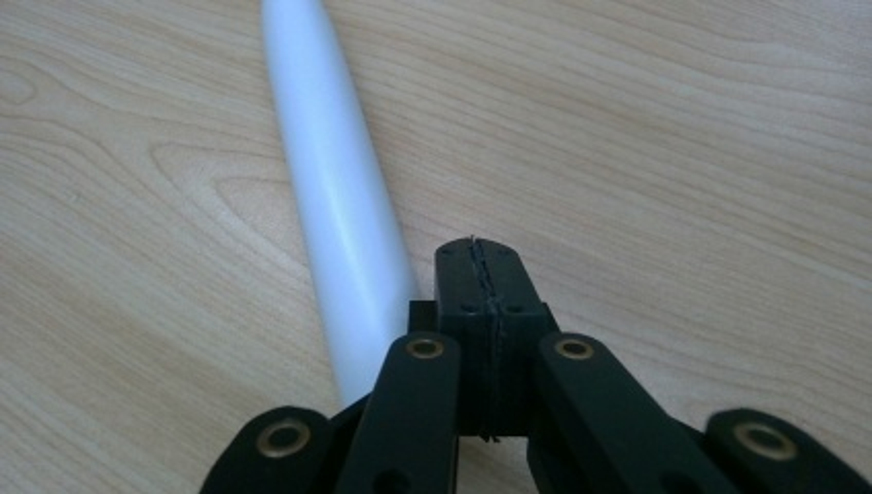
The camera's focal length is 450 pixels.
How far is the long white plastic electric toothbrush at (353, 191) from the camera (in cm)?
12.4
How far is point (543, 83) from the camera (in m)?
0.151
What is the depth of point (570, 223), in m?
0.132
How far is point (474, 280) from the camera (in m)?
0.087
